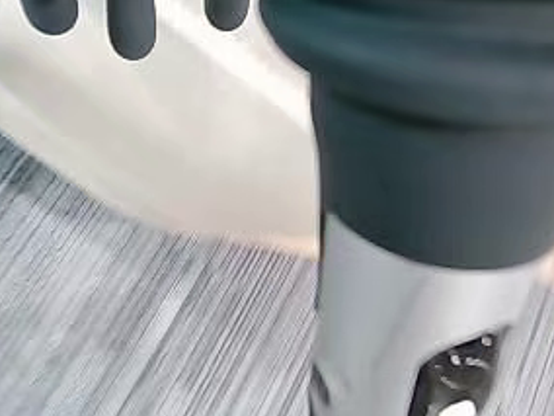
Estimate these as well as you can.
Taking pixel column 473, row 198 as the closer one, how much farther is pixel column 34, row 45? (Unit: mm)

211 millimetres

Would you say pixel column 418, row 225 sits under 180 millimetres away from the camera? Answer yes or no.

yes

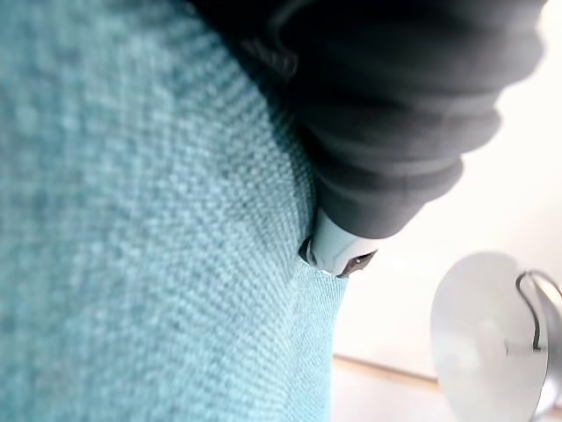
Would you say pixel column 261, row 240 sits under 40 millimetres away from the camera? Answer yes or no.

no

